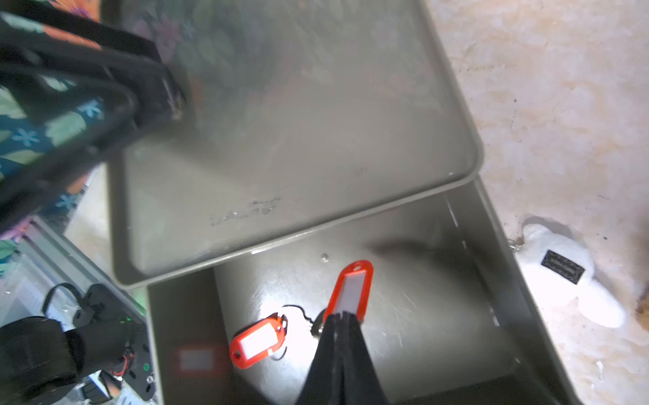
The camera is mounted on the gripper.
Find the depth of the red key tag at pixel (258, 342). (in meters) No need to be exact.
0.17 m
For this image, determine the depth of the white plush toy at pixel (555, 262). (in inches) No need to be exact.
9 in
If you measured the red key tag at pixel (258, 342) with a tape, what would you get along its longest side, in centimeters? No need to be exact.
5 cm
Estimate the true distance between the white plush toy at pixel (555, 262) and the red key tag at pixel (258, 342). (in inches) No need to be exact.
11 in
